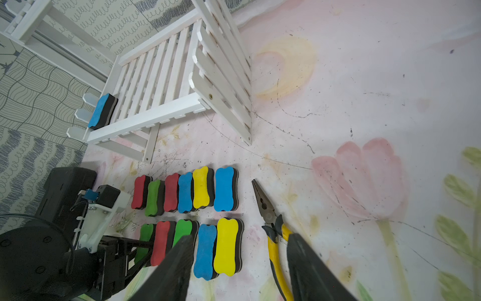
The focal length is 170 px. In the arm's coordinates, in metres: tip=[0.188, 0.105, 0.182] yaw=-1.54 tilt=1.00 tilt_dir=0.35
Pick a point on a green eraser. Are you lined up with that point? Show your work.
Green eraser: pixel (144, 253)
Spot straight below the gripper: (294, 240)
Error right in the picture: about -0.277 m
Error up in the picture: about -0.023 m
Picture right, in the arm's axes = (cos(yaw), sin(yaw)) = (cos(-1.54), sin(-1.54)) = (0.031, -1.000)
Picture up, in the arm's axes = (-sin(yaw), cos(yaw)) = (1.000, 0.031)
Move = error right * picture right + error up * picture up = -0.277 * (0.031, -1.000) + (-0.023) * (1.000, 0.031) = (-0.032, 0.276) m
New position = tip + move = (0.188, 0.105) + (-0.032, 0.276) = (0.156, 0.381) m
Length of the move = sqrt((-0.032)^2 + 0.276^2) = 0.278 m
Lined up (within 0.02 m)? 0.278 >= 0.02, so no
